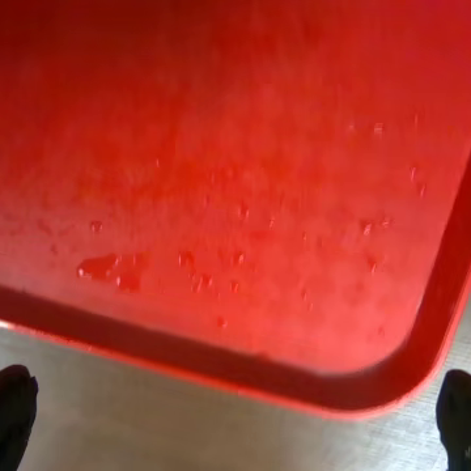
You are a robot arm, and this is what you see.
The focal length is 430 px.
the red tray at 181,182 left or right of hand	Left
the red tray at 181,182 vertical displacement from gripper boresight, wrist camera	0.4 cm up
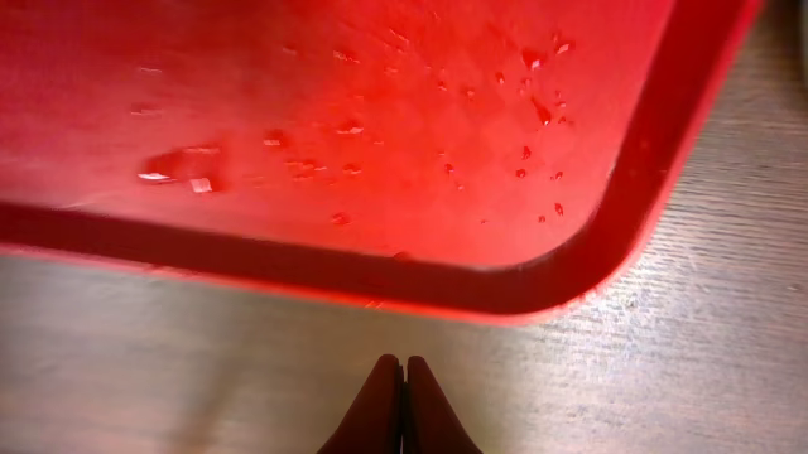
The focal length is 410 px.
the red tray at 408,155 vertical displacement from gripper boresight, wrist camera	3.2 cm up
